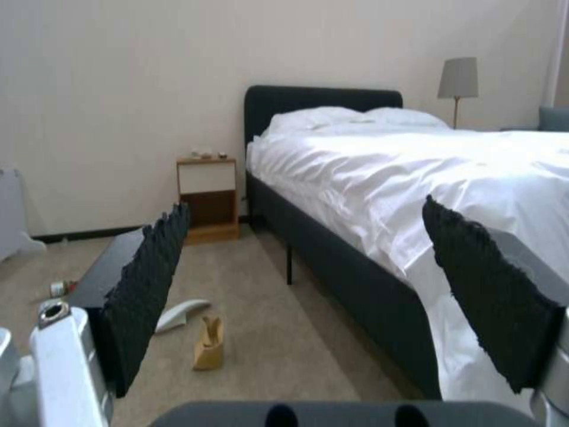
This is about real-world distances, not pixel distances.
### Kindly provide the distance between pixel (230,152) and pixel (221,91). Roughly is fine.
about 0.4 meters

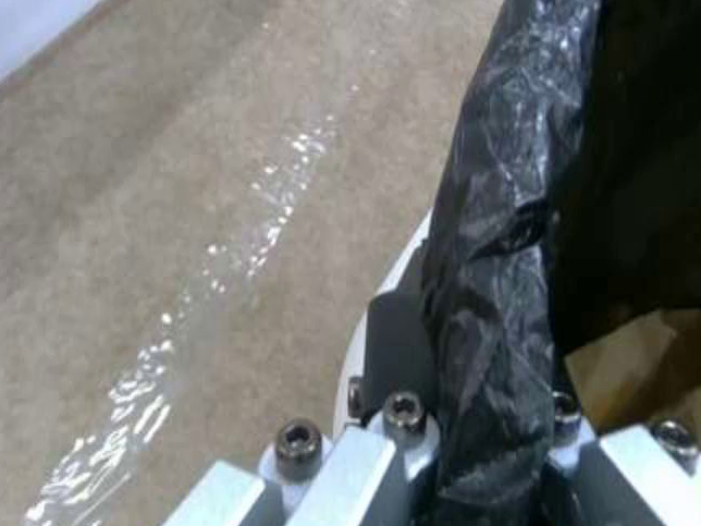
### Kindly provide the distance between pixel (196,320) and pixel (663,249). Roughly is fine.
about 0.4 meters

